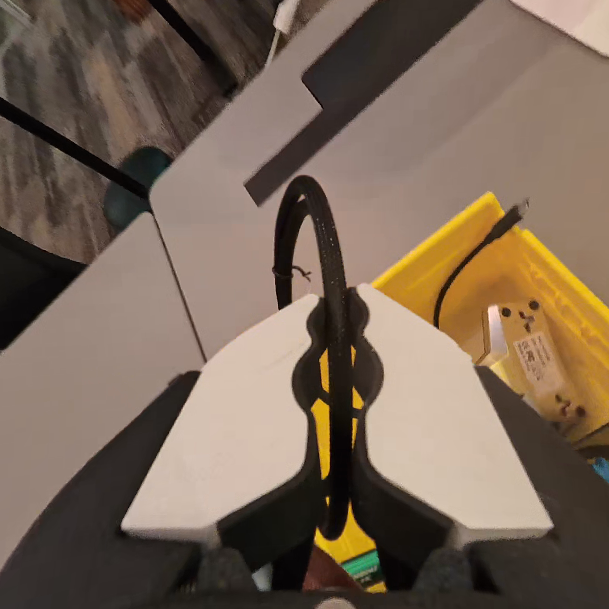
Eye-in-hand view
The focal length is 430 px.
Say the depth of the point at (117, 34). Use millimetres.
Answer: 2549
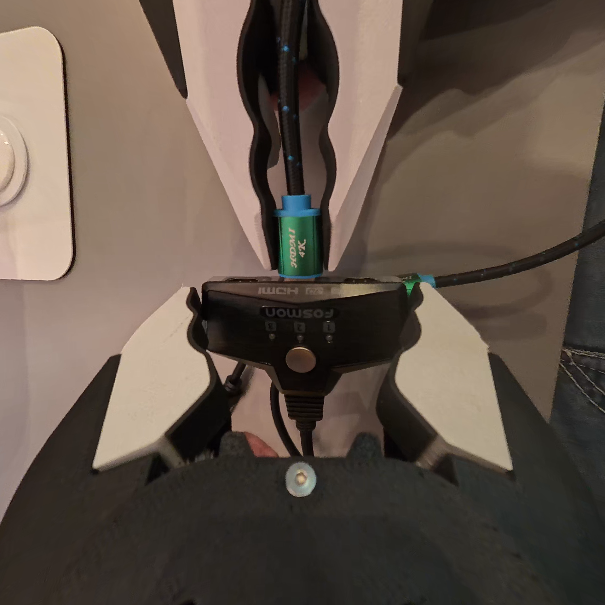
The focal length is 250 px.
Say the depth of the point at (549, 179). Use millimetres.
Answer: 165
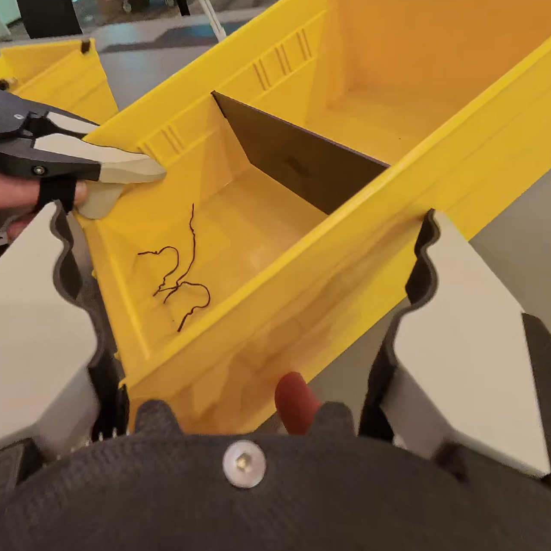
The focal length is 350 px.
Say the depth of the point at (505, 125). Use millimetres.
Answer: 137
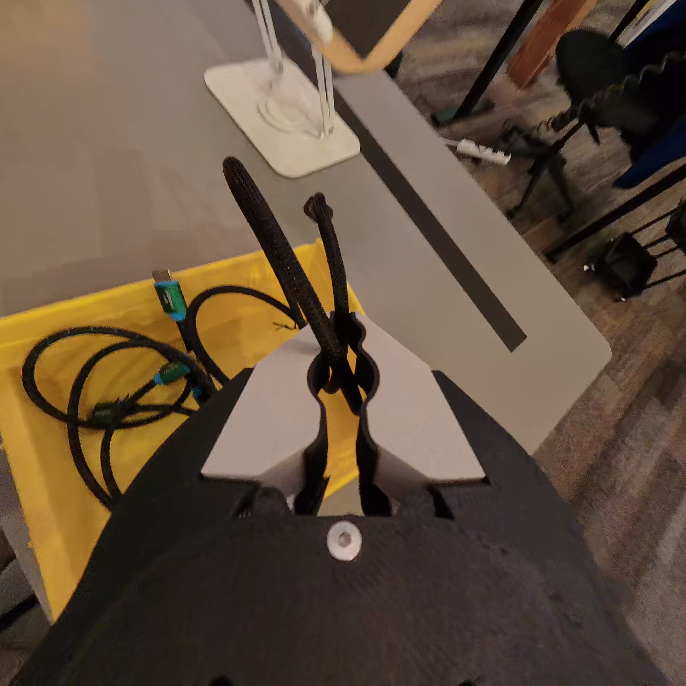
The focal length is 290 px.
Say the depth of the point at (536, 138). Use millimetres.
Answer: 1623
